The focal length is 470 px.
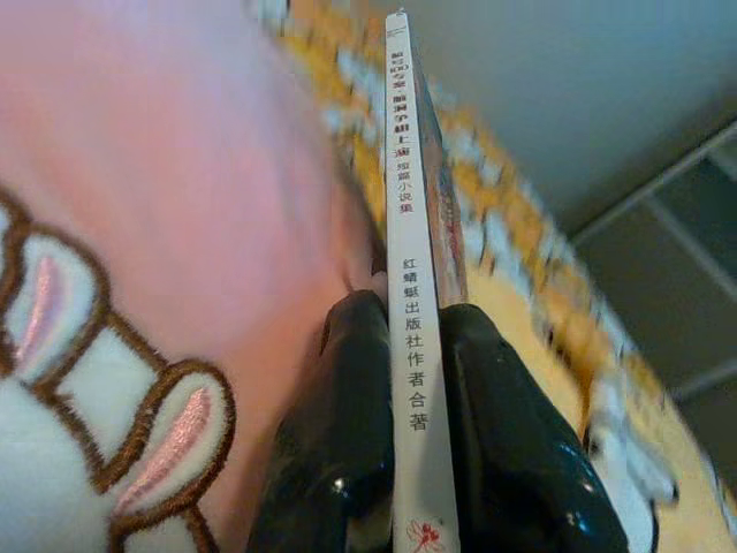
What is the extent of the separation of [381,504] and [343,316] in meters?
0.03

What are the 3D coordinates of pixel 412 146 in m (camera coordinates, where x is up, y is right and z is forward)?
(0.033, 0.010, 0.115)

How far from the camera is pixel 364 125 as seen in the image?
60.2cm

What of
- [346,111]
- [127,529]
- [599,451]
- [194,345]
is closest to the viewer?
[127,529]

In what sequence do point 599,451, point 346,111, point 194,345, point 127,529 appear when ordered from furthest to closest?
point 346,111 → point 599,451 → point 194,345 → point 127,529

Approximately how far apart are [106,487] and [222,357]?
0.03 metres

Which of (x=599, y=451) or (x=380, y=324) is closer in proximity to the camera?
(x=380, y=324)

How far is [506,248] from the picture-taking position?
0.69 metres

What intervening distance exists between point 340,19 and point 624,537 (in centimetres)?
92.9

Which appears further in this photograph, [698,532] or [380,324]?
[698,532]

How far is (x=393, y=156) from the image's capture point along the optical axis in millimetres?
113

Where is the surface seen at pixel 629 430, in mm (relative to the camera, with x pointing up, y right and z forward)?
(-128, 220, 395)

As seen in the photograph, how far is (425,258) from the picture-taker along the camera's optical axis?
9.6cm

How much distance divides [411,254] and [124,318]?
5.9 cm

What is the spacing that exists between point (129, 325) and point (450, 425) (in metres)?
0.07

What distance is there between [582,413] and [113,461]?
0.37 metres

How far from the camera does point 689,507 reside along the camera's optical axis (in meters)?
0.39

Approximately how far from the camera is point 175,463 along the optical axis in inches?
3.31

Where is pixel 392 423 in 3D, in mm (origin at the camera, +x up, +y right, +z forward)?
(-20, 3, 66)

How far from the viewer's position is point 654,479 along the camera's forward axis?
0.38m

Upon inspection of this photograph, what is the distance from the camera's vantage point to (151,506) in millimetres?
77

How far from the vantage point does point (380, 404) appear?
0.06 meters

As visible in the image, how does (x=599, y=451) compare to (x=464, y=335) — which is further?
(x=599, y=451)
